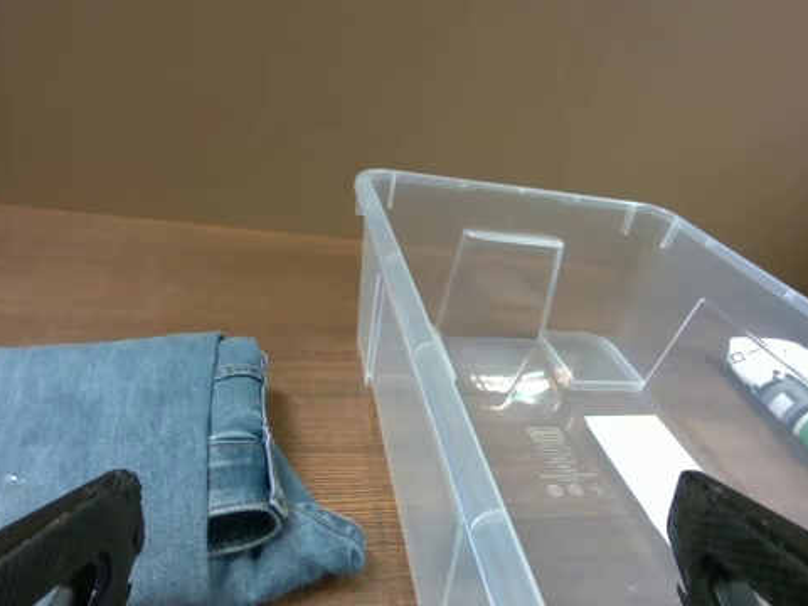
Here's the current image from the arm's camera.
Where should a highlight box go to cover the container at 564,325, right or left?
1) left
2) right
2
To centre the container at 564,325, which direction would be productive to pan, left or right?
1) left
2) right
2
